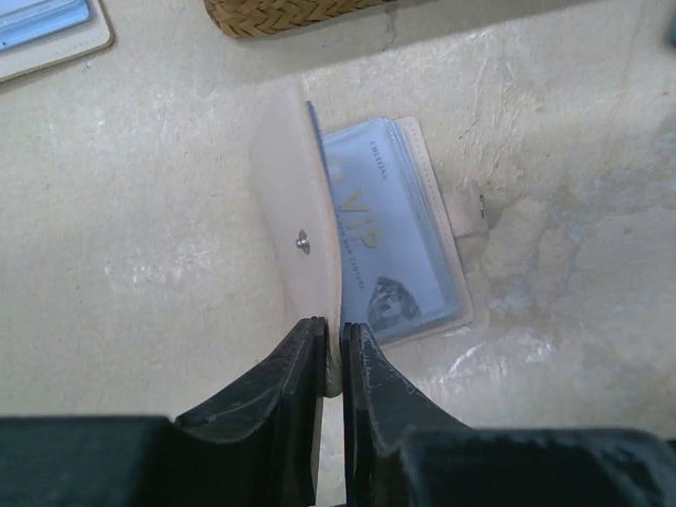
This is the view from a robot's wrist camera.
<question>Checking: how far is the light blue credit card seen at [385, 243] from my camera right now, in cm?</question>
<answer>About 21.5 centimetres.</answer>
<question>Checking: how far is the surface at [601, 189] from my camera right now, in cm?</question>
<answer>About 21.9 centimetres.</answer>
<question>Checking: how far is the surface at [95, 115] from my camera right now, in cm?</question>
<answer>About 22.8 centimetres.</answer>
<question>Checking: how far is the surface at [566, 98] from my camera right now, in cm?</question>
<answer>About 21.8 centimetres.</answer>
